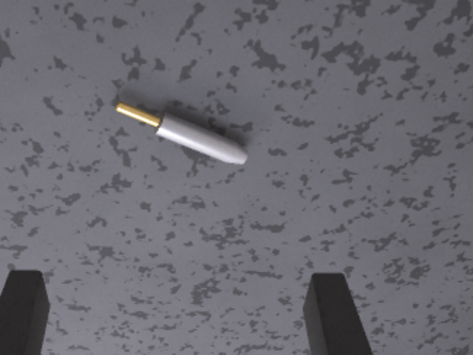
Between the plug and the surface at column 376, row 275, the end effector is closest to the plug.
